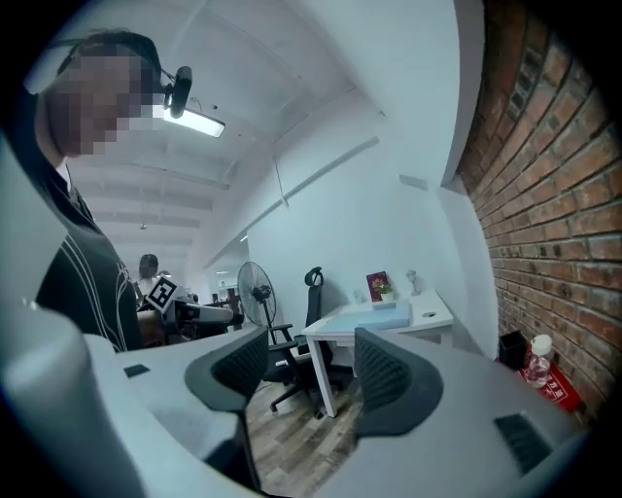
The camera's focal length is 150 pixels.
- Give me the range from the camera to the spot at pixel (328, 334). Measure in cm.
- Its depth is about 73.7 centimeters.
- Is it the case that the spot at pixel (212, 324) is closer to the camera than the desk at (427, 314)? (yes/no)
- Yes.
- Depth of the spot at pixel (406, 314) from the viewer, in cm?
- That's 55.2 centimeters.
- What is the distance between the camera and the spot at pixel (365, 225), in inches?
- 47.2 inches.
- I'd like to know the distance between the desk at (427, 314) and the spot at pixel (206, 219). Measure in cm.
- ~484.4 centimeters
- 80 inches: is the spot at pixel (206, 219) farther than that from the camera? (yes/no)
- Yes.
